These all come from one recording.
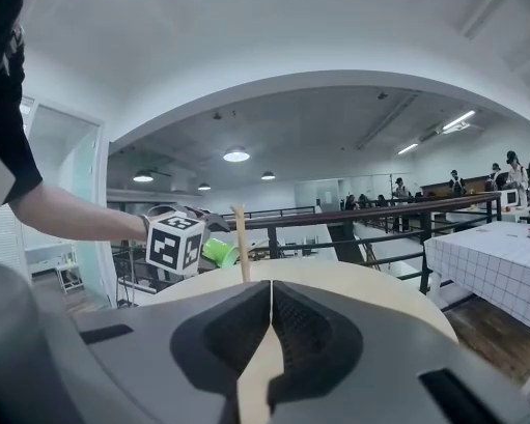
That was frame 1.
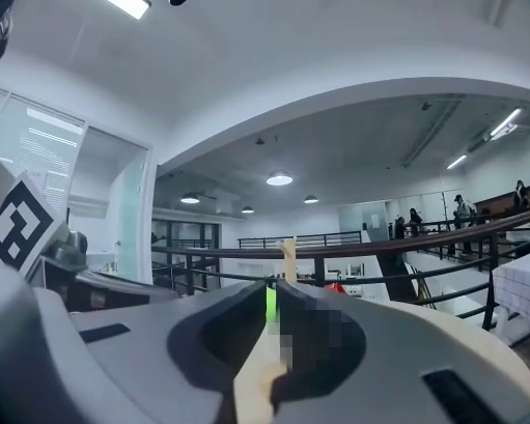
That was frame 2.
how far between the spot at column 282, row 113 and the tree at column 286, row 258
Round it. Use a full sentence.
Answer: Measured in 3D, the distance from the spot at column 282, row 113 to the tree at column 286, row 258 is 1.3m.
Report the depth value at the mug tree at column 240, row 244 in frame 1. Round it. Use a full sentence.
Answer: The camera sees the mug tree at column 240, row 244 in frame 1 at a depth of 0.4m.
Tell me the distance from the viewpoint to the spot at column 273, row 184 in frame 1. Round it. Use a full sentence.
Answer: The depth of the spot at column 273, row 184 in frame 1 is 6.4m.
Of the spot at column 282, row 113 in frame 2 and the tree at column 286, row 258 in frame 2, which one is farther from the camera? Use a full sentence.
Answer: In terms of distance to the camera, between the tree at column 286, row 258 in frame 2 and the spot at column 282, row 113 in frame 2 the larger belongs to the spot at column 282, row 113 in frame 2.
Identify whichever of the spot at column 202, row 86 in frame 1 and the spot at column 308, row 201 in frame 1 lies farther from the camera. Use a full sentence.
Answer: For the spot at column 202, row 86 in frame 1 versus the spot at column 308, row 201 in frame 1, the deeper object is the spot at column 308, row 201 in frame 1.
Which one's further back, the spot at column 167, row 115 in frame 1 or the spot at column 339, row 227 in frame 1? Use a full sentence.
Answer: Seen from the camera, of the spot at column 167, row 115 in frame 1 and the spot at column 339, row 227 in frame 1 the further one is the spot at column 339, row 227 in frame 1.
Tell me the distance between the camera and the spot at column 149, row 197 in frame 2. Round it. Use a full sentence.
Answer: The distance between the lens and the spot at column 149, row 197 in frame 2 is 1.8m.
